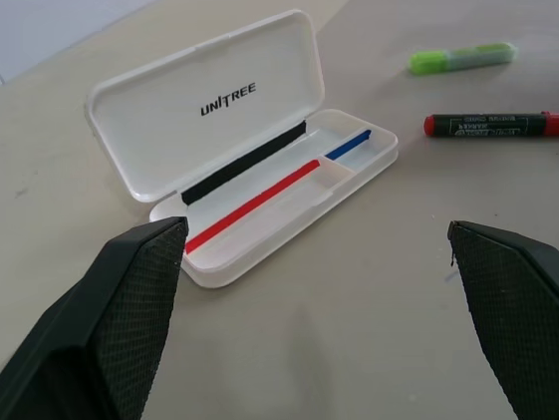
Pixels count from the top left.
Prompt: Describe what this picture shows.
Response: An open white case with black, red and blue strips sits on a greyish table near a green marker and a dark red-ended marker, with two black gripper fingers at the edges.

Prompt: I'd like the distance from the camera to the surface at 342,400. Report lengths in inches. Reply in plain English.
Response: Roughly 7.0 inches.

Prompt: Camera distance of the surface at 486,250 (inches)? Reply in plain English.
Response: 3.3 inches.

Prompt: Report the depth value at the lime-green marker at 462,57. Report lengths in inches. Reply in plain English.
Response: Estimated at 14.8 inches.

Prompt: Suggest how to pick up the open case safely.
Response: Grip the base by its outer sides, keeping it level and not pulling on the raised lid.

Prompt: How far does the surface at 121,241 sit from the lime-green marker at 462,57 (inches)? Reply in plain English.
Response: Roughly 15.7 inches in a straight line.

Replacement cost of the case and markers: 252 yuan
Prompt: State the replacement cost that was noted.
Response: 252 yuan

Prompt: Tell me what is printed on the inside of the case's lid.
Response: The word "UNITREE" in black

